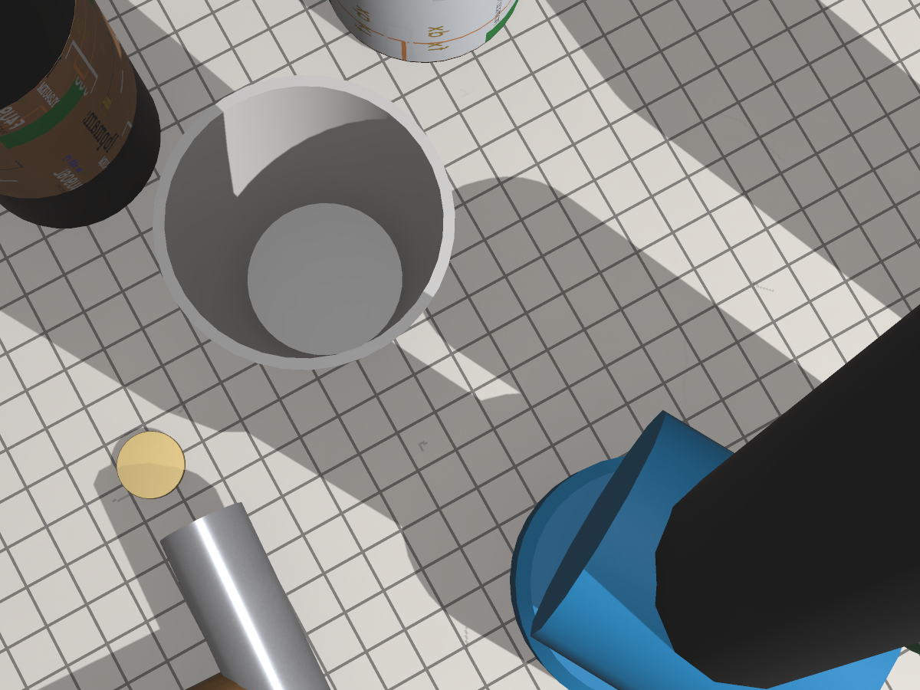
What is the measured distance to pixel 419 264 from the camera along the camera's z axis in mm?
413

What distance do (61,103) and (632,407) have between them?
19.7 centimetres

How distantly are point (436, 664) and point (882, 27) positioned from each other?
0.252 metres

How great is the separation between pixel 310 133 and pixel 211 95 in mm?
73

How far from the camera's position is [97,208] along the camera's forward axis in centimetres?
44.3

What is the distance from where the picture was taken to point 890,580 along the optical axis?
0.649ft

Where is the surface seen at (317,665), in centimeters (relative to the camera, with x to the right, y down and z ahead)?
(-4.2, 9.5, 42.4)

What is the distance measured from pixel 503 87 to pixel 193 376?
0.136 meters

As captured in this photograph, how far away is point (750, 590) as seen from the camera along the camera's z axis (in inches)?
9.38

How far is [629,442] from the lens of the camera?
45.1 centimetres

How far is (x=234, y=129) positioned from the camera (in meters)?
0.386

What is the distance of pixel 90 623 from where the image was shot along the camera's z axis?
438mm

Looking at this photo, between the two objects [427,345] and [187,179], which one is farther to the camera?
[427,345]

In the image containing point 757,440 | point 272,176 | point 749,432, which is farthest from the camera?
point 749,432

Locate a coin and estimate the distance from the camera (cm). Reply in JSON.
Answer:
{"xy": [150, 464], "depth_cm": 44.4}

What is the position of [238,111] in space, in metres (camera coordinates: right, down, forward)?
(-0.059, -0.062, 0.379)

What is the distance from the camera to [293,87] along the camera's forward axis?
0.377 meters

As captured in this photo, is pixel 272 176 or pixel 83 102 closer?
pixel 83 102
